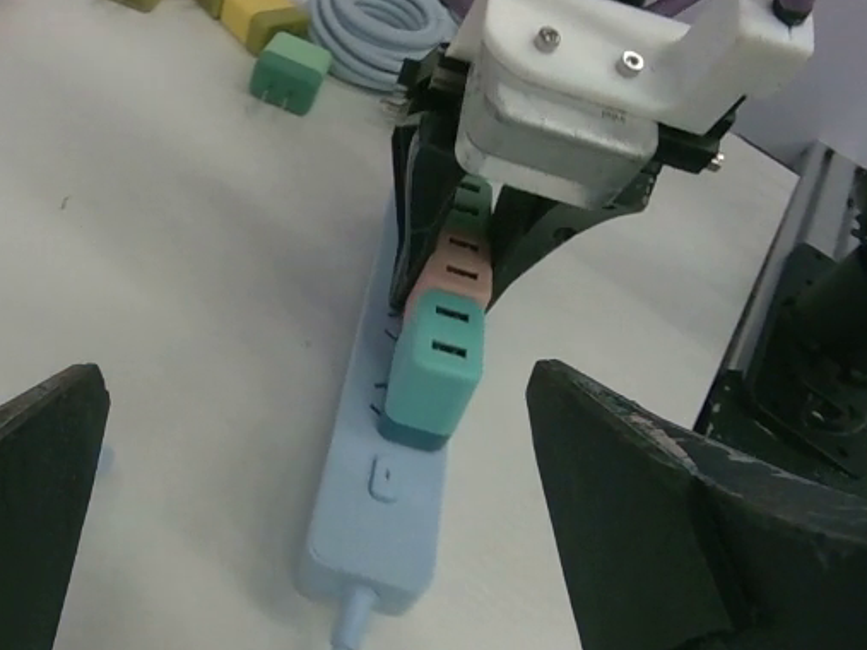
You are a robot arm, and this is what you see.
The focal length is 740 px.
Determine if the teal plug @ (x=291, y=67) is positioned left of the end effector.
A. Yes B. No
A. Yes
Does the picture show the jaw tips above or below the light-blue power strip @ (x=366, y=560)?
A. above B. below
A. above
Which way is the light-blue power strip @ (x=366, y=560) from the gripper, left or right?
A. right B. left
A. right
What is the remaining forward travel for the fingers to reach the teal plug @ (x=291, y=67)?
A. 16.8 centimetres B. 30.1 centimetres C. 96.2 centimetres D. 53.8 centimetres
B. 30.1 centimetres
